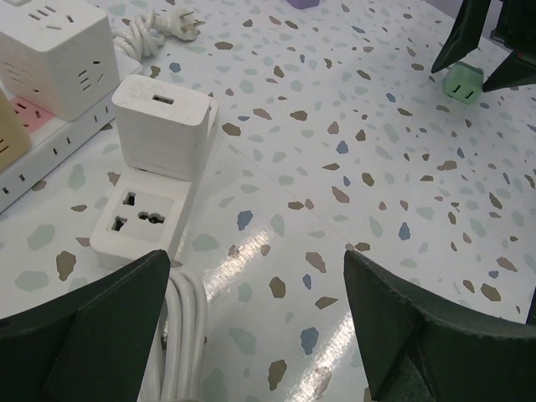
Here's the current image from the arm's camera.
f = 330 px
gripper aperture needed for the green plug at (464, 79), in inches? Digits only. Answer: 1.9
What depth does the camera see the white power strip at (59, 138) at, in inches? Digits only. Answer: 9.3
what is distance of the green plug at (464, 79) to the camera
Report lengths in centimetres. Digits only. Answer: 41.1
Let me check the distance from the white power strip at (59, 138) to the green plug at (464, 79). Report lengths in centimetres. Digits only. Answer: 45.0
